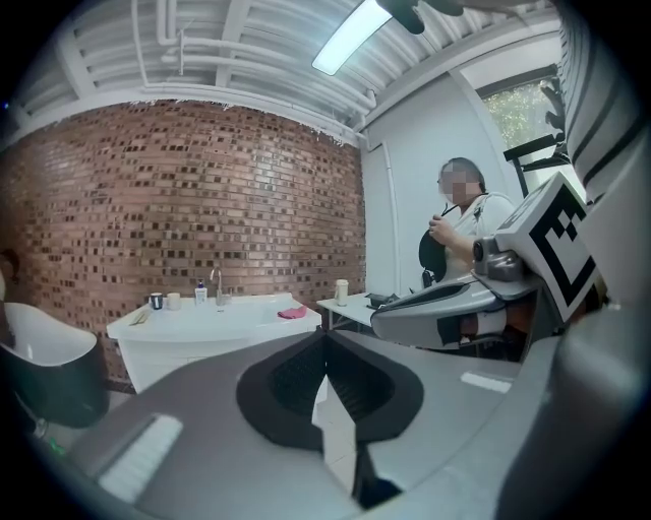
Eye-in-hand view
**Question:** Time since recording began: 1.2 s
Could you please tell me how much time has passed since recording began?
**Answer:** It has been 1.2 s since recording began.

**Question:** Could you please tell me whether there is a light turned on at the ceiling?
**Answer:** Yes, a light is on.

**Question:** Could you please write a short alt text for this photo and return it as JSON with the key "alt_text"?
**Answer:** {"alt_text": "Fisheye view of a room with a brick wall, a white sink, a dark bathtub and a person seated on the right"}

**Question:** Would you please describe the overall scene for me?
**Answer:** This is a wide fisheye view of a room with a brick wall and a white ceiling with exposed pipes. A white sink stands in front of the bricks with a dark-sided bathtub to its left, and a person is seated on the right near a window. Grey and black equipment fills the foreground.

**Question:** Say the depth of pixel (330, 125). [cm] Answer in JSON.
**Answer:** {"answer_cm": 146.8}

